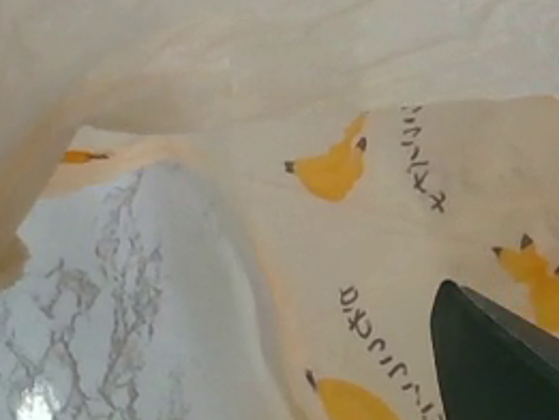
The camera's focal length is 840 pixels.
Operator: how much further back is the spot at (373, 208) compared to the spot at (393, 63)
a: 0.118 meters
b: 0.218 meters
c: 0.064 meters
d: 0.034 meters
Robot: a: 0.118 meters
Operator: For this photo, is the spot at (485, 183) or the spot at (455, 33) closer to the camera?
a: the spot at (485, 183)
b: the spot at (455, 33)
Robot: b: the spot at (455, 33)
Operator: So how far away from us is the spot at (448, 181) in this picture?
a: 0.492 meters
b: 0.288 meters
Robot: b: 0.288 meters
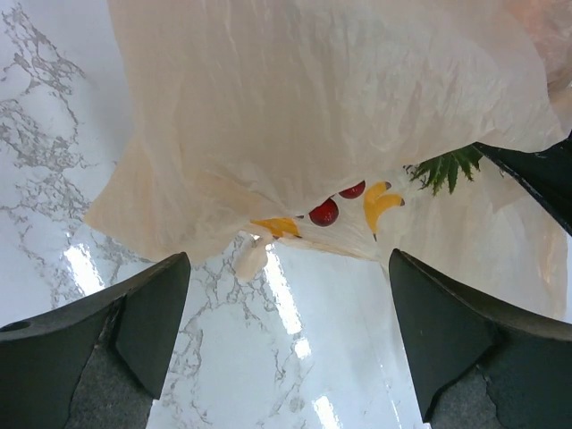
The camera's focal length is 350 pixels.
Operator: how much further back is the spot at (188, 407) compared to the spot at (138, 386)
a: 0.561 meters
b: 0.280 meters
c: 0.070 meters
d: 0.140 meters
Robot: d: 0.140 meters
Operator: For this photo, is the spot at (78, 254) or the spot at (67, 369) closer to the camera?
a: the spot at (78, 254)
b: the spot at (67, 369)
Robot: b: the spot at (67, 369)
Operator: So how far away from us is the spot at (327, 275) in this picture?
a: 0.280 meters
b: 0.770 meters
c: 0.464 meters
d: 0.169 meters
Robot: a: 0.280 meters
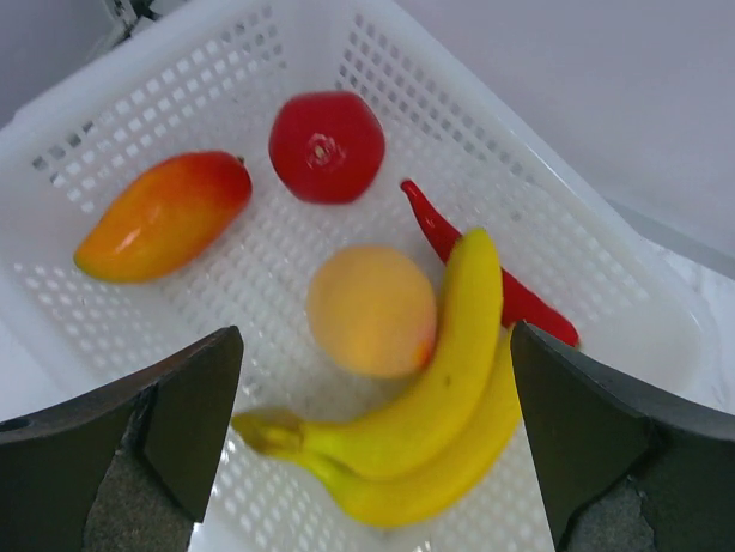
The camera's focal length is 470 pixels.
Operator: how much further back is the spot at (420, 266) compared to the spot at (319, 279)
a: 0.160 meters
b: 0.080 meters
c: 0.640 meters
d: 0.320 meters
Robot: b: 0.080 meters
Operator: For this photo, is the spot at (655, 478) or the spot at (320, 238) closer to the camera?
a: the spot at (655, 478)
b: the spot at (320, 238)
Robot: a: the spot at (655, 478)
Operator: So how far away from us is the spot at (43, 326) in this picture?
a: 0.238 meters
b: 0.379 meters
Robot: a: 0.238 meters
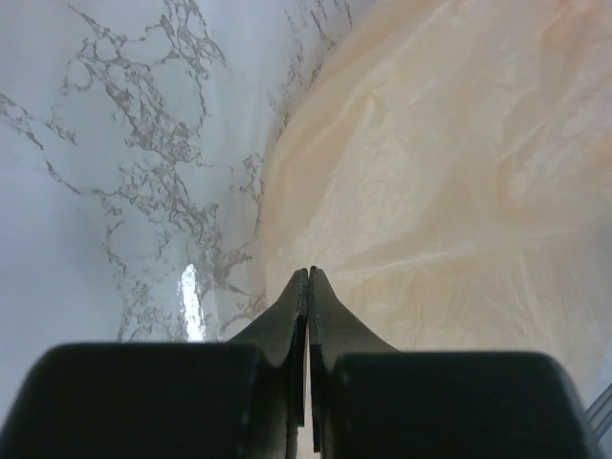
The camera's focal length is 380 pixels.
Operator: For this photo, is the spot at (285, 206) or the spot at (181, 80) closer to the camera?
a: the spot at (285, 206)
b: the spot at (181, 80)
Robot: b: the spot at (181, 80)
Operator: So how far away from us is the spot at (203, 74) in this picture?
a: 0.091 meters
b: 0.188 meters
c: 0.044 meters
Robot: b: 0.188 meters
